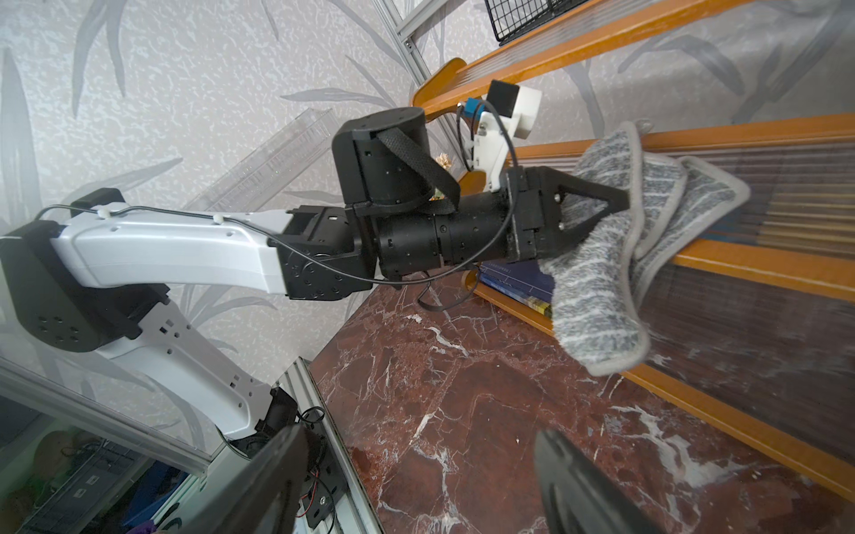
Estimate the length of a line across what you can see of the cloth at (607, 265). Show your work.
True size: about 16.0 cm
Opposite edges: (559, 341), (675, 159)
Size in pixels = sqrt((675 - 559)^2 + (341 - 159)^2) = 216 px
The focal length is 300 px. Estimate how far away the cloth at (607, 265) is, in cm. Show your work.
Distance from the camera = focal length * true size / size in pixels = 300 * 16.0 / 216 = 22.2 cm
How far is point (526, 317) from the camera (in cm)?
42.6
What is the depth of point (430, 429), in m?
0.423
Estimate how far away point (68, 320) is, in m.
0.258
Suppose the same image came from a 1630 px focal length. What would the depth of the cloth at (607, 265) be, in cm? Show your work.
Distance from the camera = focal length * true size / size in pixels = 1630 * 16.0 / 216 = 120.7 cm
